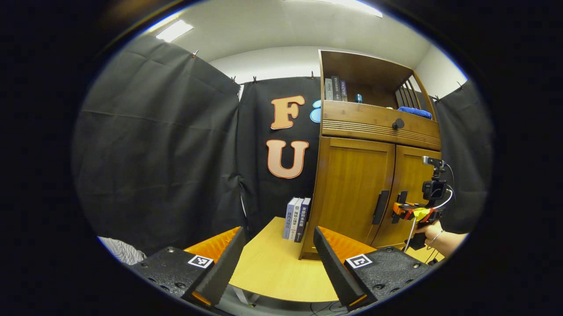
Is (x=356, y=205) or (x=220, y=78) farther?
(x=220, y=78)

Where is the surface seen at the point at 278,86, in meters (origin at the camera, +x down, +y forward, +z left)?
(-0.734, 1.074, 0.022)

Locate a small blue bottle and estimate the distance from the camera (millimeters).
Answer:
(358, 98), 620 millimeters

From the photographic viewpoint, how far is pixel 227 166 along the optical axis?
1.009 metres

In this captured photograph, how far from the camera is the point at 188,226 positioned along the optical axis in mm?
610

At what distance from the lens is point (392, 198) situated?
1.217 ft

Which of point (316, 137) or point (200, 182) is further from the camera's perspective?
point (316, 137)

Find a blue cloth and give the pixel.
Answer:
(415, 112)

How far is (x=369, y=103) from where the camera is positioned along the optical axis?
718 mm

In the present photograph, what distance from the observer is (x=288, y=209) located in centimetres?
64.5

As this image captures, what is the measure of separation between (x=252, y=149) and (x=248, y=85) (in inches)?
28.47

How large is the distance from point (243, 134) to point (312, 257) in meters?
1.073

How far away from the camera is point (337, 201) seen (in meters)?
0.428

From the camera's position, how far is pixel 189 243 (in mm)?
572

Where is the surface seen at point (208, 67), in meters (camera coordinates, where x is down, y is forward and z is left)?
(-0.747, 0.692, 0.515)

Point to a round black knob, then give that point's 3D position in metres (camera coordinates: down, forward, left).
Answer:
[398, 123], at (-0.139, 0.339, -0.396)

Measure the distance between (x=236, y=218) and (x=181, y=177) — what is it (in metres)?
0.606

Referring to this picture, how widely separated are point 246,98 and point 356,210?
1.259 metres

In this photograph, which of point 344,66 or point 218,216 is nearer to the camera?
point 344,66

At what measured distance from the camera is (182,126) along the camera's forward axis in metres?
0.603

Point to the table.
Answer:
[272, 272]
